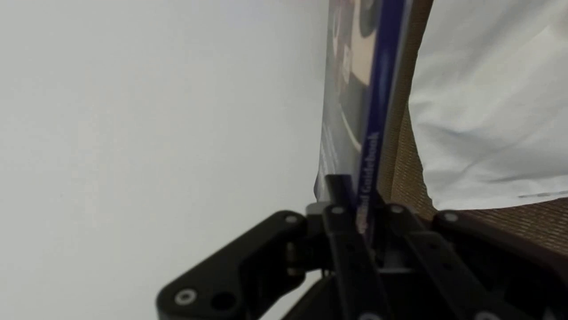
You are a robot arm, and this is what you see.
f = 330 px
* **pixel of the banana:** not in the image
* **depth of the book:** 10.7 cm
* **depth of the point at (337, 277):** 8.3 cm
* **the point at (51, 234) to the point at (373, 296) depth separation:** 28.6 cm
